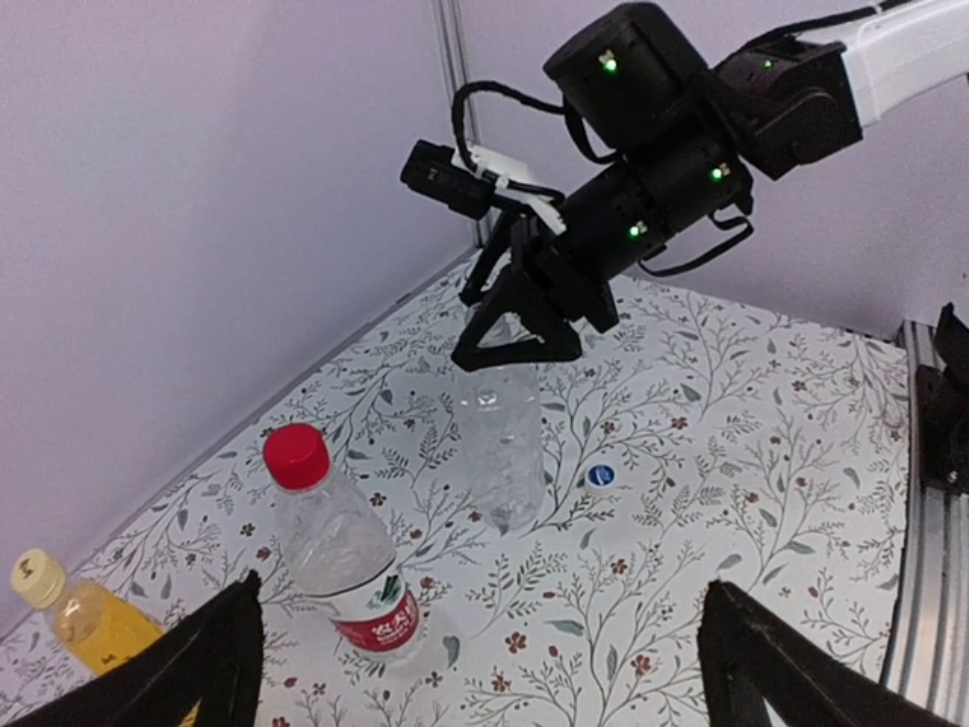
Operator: The yellow bottle at x=99, y=627 sits toward which compass direction, west or east, if this photo was taken with the camera level and looking south?
Robot: east
Operator: Which side of the red cap at x=294, y=453, left or right as the camera sees it, would you poke so that it slides closer to the blue-white cap at x=600, y=477?
Robot: left
Operator: In a depth map coloured red for near and blue for far, would the blue-white cap at x=600, y=477 be bluer than the yellow bottle at x=99, y=627?
Robot: yes
Operator: Sweeping your eyes across this photo in one direction, from which side, left or right, should you start so that the yellow bottle at x=99, y=627 is seen before the blue-white cap at x=600, y=477?
Robot: left
